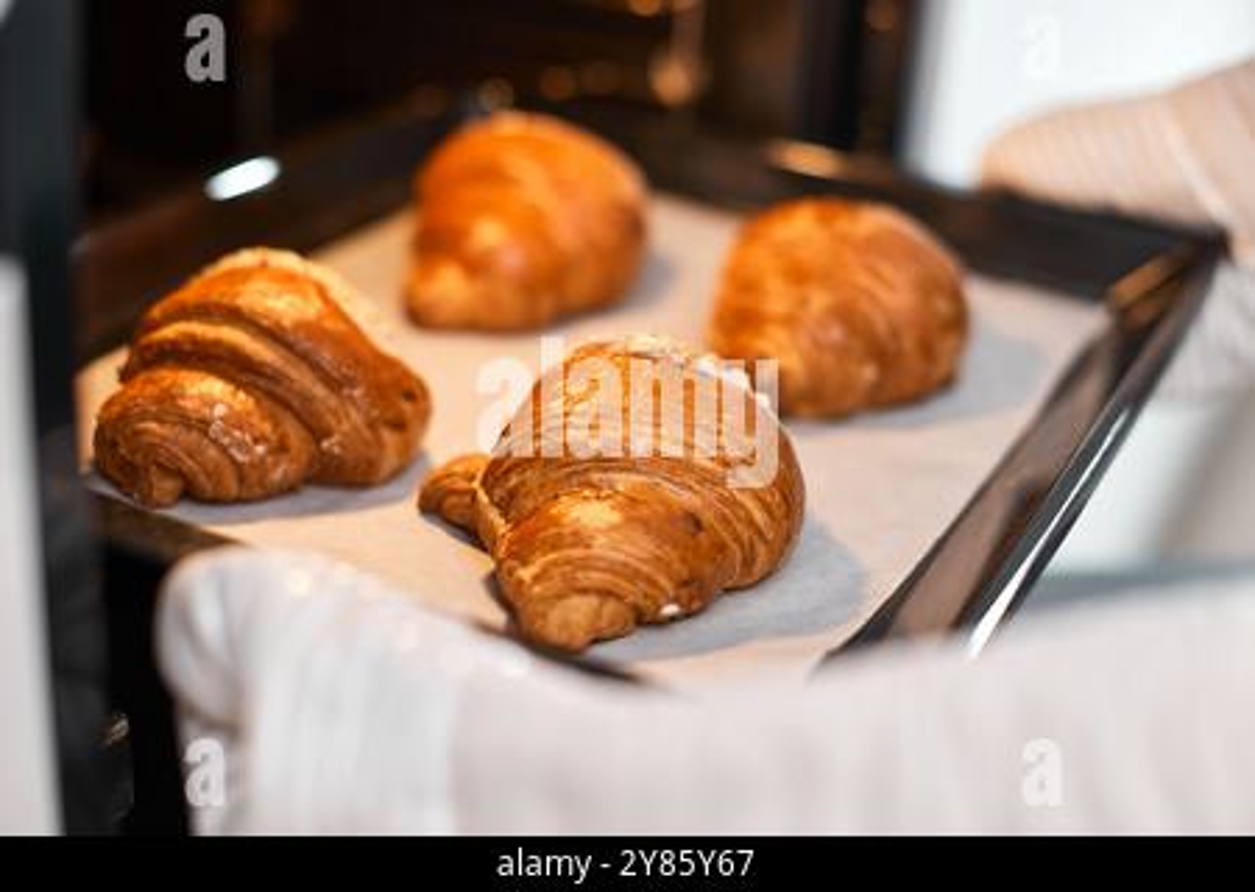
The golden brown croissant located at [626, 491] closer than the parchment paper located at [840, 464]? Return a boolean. true
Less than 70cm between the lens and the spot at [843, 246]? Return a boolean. false
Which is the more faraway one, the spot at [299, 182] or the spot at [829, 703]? the spot at [299, 182]
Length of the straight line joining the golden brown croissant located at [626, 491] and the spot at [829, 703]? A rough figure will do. 17cm
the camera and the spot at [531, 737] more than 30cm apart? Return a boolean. true
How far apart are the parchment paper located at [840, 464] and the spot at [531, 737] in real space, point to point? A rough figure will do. 30cm
